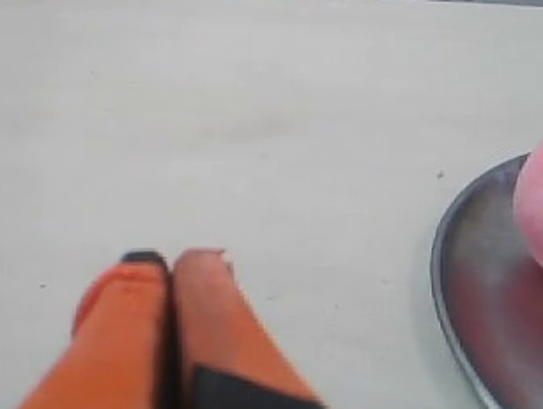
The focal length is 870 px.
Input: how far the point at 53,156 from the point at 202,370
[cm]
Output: 41.3 centimeters.
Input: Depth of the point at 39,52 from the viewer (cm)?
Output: 58.3 centimeters.
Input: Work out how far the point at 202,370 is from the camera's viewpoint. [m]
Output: 0.088 meters.
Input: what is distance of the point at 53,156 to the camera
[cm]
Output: 48.3 centimeters.
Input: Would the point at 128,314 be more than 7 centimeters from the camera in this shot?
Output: Yep.
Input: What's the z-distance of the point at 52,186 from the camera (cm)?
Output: 46.0 centimeters.
